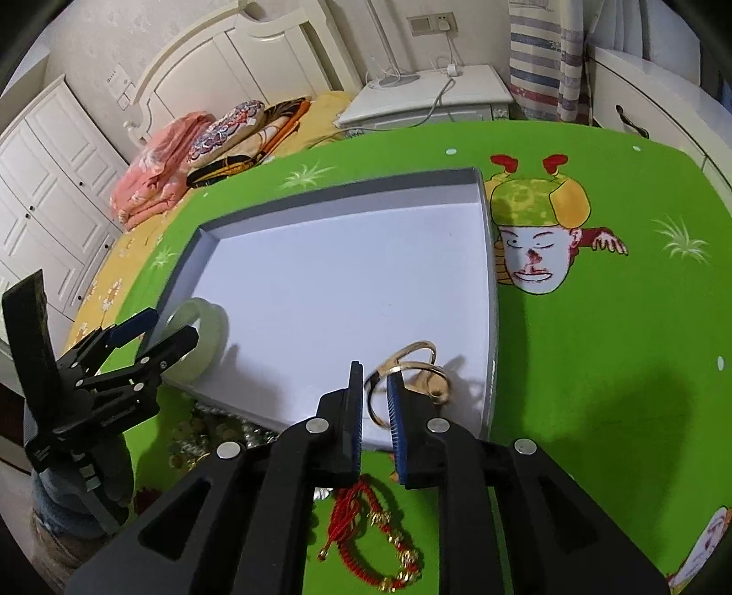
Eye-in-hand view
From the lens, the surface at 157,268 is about 34 centimeters away.
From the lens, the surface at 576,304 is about 13 centimeters away.
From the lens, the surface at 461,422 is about 12 centimeters away.
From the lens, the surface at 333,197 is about 21 centimeters away.
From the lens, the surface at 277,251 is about 24 centimeters away.
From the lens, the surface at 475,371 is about 13 centimeters away.
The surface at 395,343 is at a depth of 16 centimeters.
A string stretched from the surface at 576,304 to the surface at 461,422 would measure 9 centimeters.
